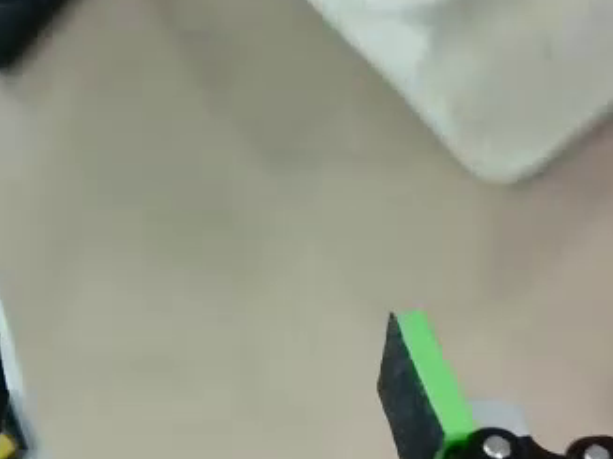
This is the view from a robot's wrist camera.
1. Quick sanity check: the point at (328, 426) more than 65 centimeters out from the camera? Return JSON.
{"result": false}
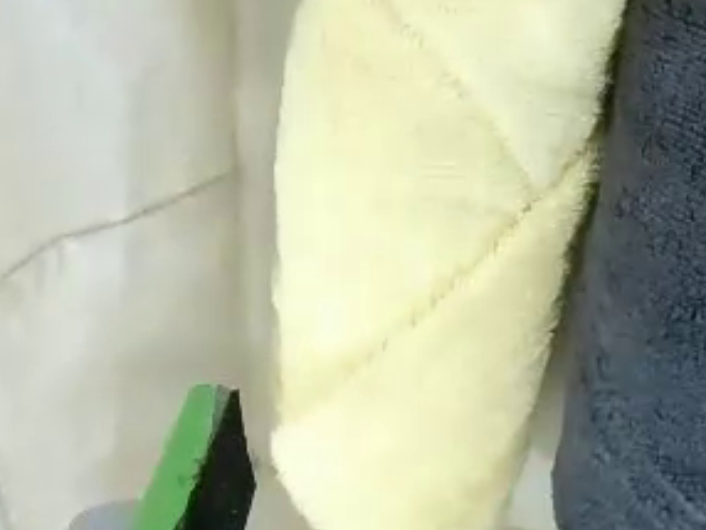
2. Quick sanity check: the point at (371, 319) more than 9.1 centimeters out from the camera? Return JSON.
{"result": true}
